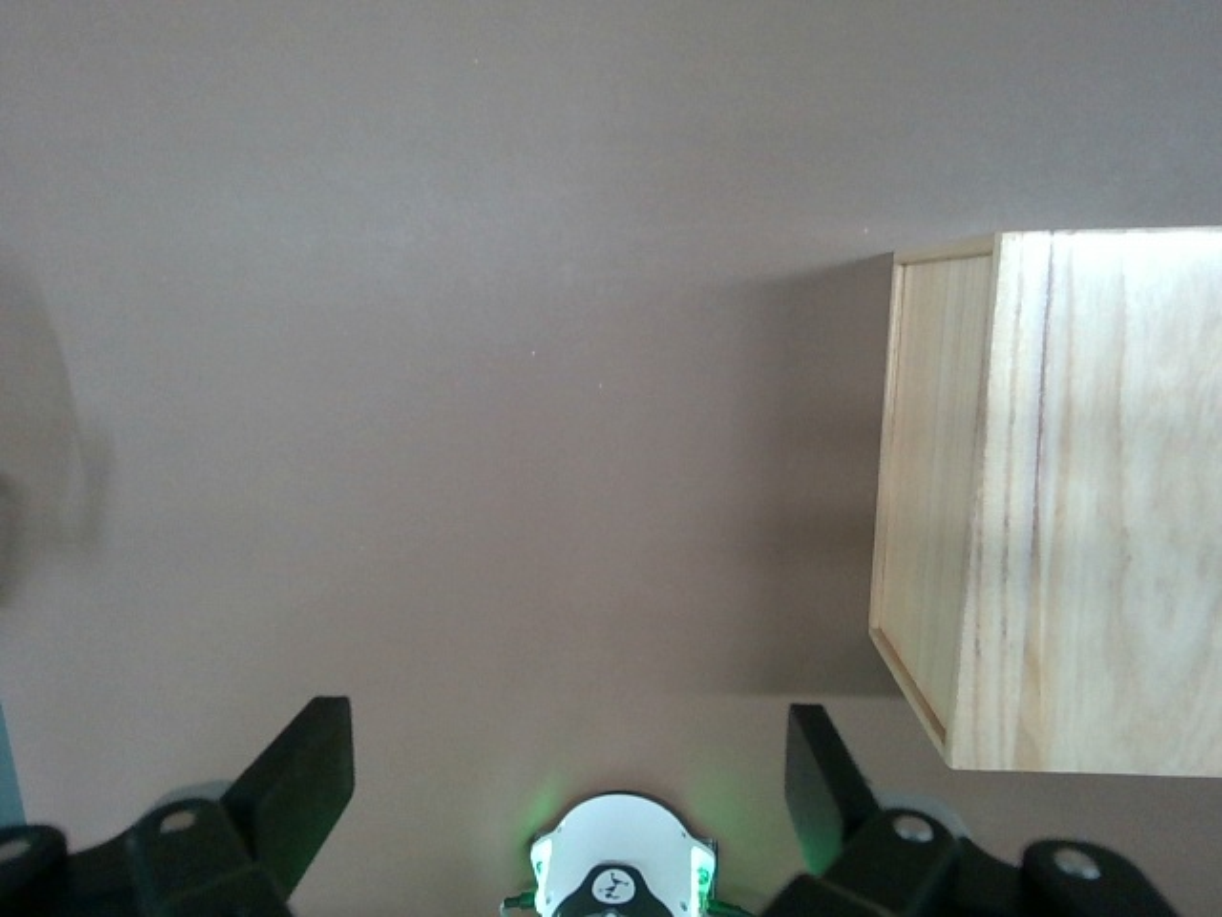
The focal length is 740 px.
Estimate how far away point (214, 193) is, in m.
0.643
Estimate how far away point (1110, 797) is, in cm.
71.3
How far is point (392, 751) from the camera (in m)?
0.757
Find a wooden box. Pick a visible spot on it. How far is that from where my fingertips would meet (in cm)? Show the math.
Where the fingertips would meet: pixel (570, 746), depth ≈ 16.4 cm
Wooden box: pixel (1045, 602), depth ≈ 45.9 cm
Ahead = object depth - fingertip depth = 45.9 - 16.4 = 29.5 cm
Right of the fingertips ≈ 27.8 cm
Down from the fingertips ≈ 2.3 cm
Total distance = √(ahead² + right² + down²) = √(29.5² + 27.8² + 2.3²) = 40.6 cm
